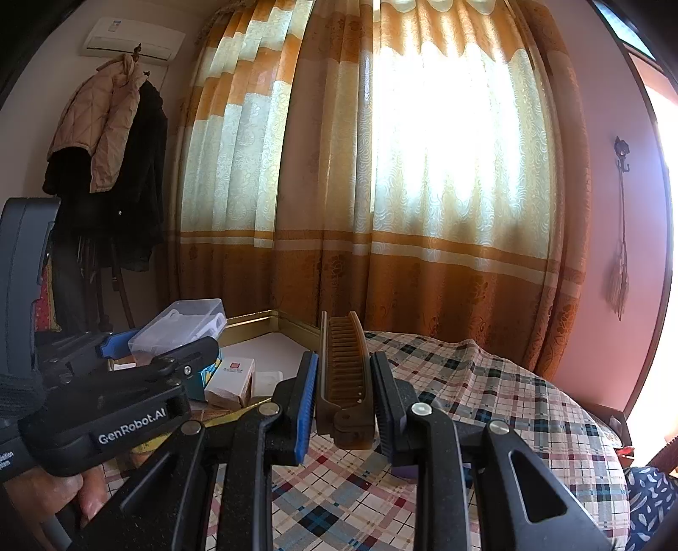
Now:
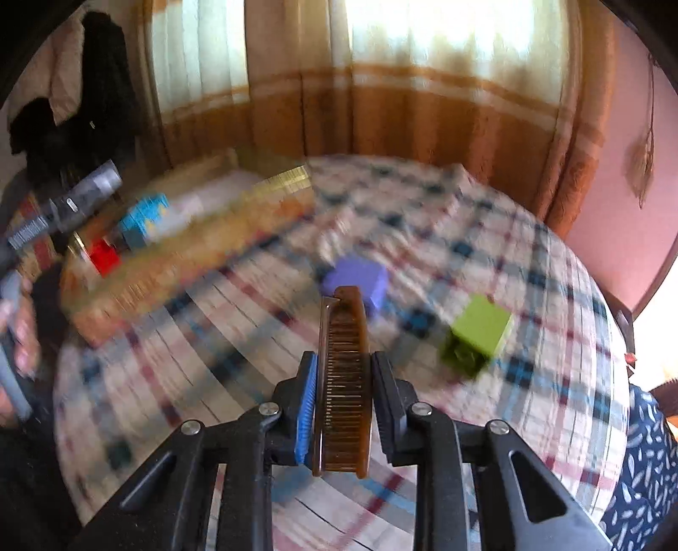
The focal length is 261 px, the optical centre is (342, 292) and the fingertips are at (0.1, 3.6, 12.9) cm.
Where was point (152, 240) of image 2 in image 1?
[210, 390]
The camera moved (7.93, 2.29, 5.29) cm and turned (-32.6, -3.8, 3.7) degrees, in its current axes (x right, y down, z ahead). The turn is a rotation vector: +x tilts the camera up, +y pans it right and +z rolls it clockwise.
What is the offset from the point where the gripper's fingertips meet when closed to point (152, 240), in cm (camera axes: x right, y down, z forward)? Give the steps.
Same point in image 1: (210, 390)
Lens distortion: too large to triangulate
Depth by eye ≈ 20.2 cm
Right of the camera ≈ -18.6 cm
Down from the camera ≈ -5.1 cm
From the fingertips = (right, down, depth) − fingertips = (-18.6, -5.1, 20.2) − (0.1, 3.6, 12.9) = (-18.7, -8.7, 7.3) cm
Between the fingers? no
